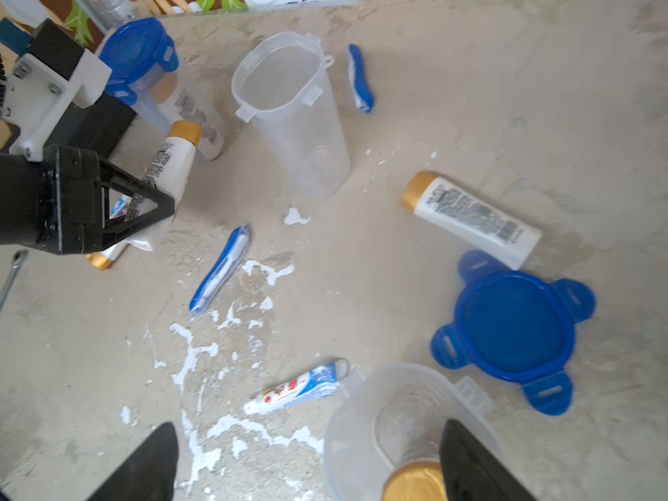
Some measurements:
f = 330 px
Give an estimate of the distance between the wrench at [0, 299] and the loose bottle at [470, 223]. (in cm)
About 63.4 cm
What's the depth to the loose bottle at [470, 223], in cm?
About 30.6 cm
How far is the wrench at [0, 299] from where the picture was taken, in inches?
About 17.7 in
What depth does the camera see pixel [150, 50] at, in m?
About 0.319 m
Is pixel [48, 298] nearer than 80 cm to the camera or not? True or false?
True
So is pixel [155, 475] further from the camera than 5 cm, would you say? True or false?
True
